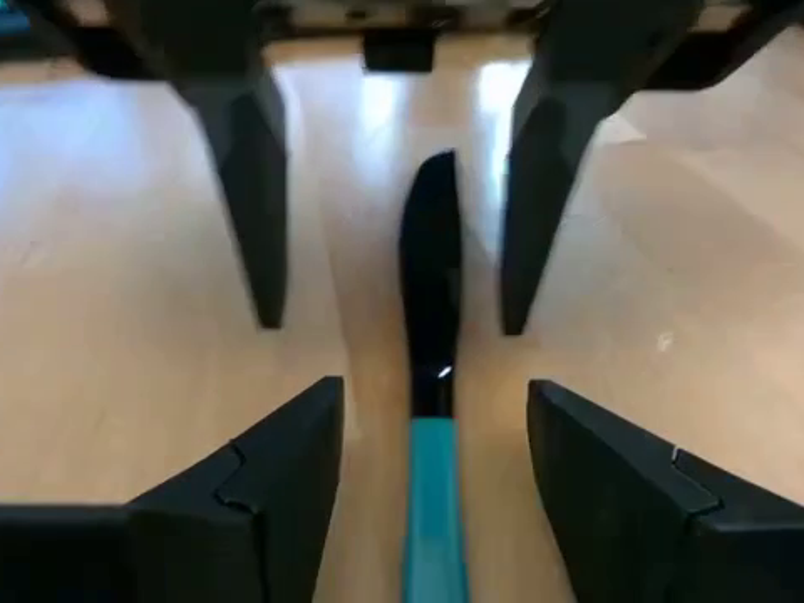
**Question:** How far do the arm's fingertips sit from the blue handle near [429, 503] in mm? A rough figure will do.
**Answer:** 22

